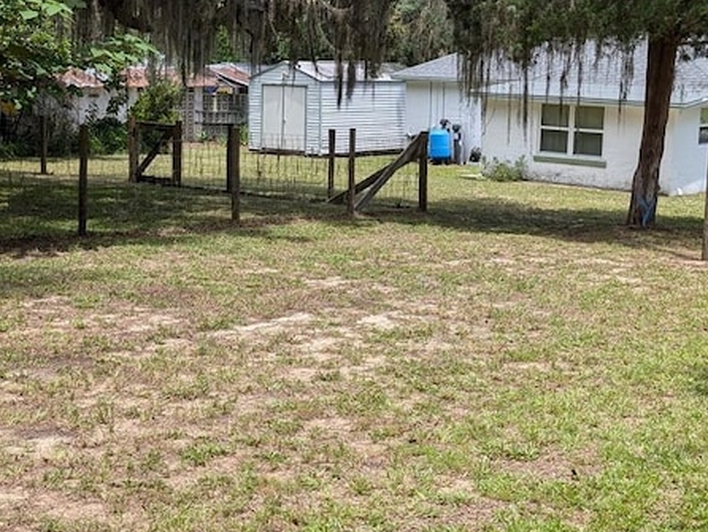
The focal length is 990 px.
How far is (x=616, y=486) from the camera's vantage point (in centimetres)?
426

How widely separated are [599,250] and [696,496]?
7.84m

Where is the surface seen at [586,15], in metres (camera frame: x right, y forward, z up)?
(2.66, 11.26, 2.87)

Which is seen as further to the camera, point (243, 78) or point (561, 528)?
point (243, 78)

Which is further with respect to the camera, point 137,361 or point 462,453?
point 137,361

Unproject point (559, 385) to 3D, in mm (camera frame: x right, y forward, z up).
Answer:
(1214, 5895, -702)

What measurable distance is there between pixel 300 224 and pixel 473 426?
8.38 meters

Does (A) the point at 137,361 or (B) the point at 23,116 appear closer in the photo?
(A) the point at 137,361

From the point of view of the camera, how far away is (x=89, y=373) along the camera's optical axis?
5.89 m

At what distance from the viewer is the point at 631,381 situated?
19.6ft

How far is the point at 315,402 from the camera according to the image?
5.45 m

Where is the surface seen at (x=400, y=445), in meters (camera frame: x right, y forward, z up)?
(0.22, 4.80, -0.86)

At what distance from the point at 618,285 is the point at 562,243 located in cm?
297

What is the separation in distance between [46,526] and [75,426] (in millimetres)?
1187

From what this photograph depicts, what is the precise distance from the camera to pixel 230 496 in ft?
13.6

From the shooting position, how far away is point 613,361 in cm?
648

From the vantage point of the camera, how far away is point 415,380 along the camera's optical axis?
5935 mm

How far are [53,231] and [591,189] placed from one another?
12.3 meters

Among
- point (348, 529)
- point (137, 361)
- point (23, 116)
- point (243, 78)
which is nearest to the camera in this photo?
point (348, 529)

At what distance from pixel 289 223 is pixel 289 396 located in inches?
313

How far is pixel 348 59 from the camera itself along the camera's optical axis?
15.8m

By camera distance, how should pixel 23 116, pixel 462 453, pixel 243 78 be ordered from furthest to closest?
1. pixel 243 78
2. pixel 23 116
3. pixel 462 453

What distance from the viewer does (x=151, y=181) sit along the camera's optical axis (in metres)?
18.6
